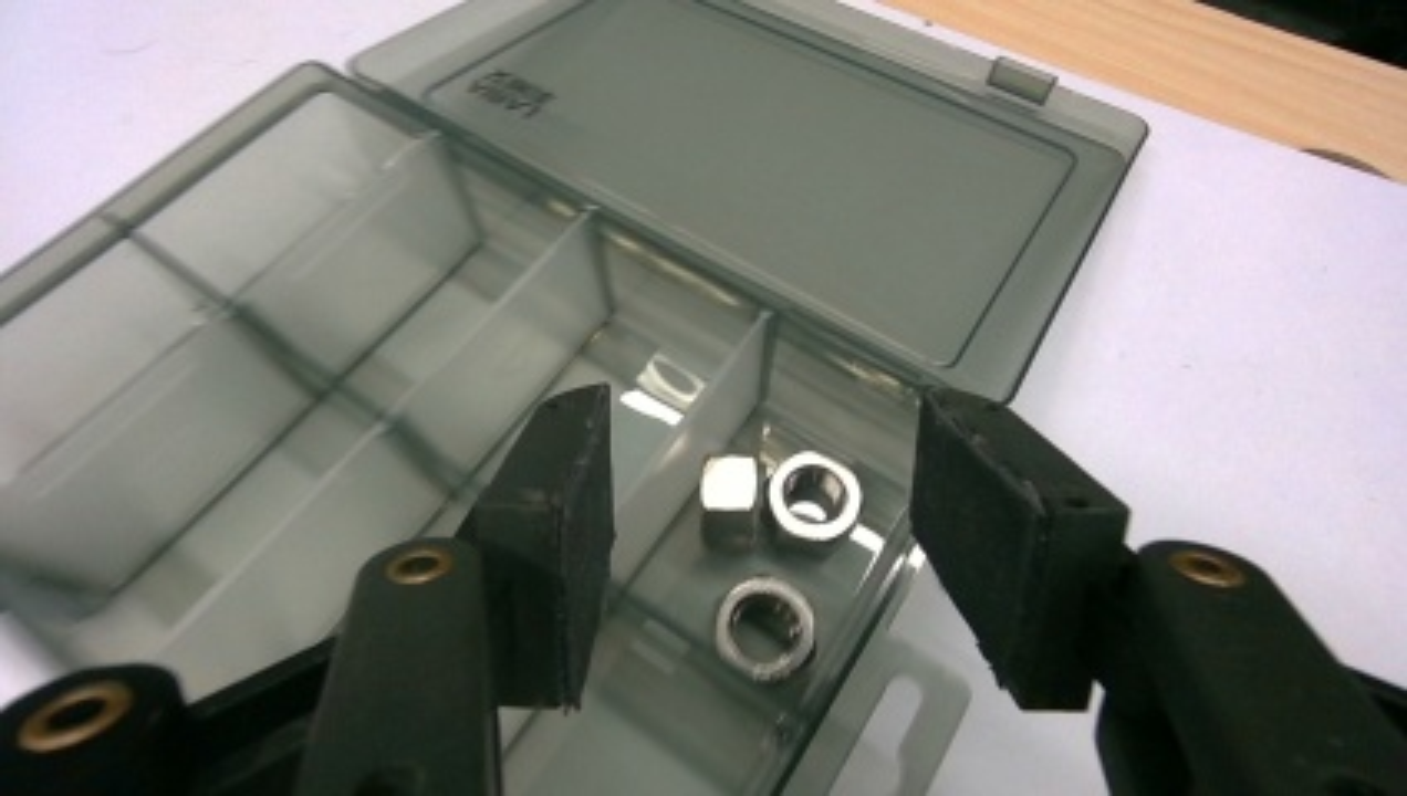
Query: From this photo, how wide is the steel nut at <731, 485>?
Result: 1.1 cm.
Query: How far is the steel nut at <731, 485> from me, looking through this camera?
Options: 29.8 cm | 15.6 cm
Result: 15.6 cm
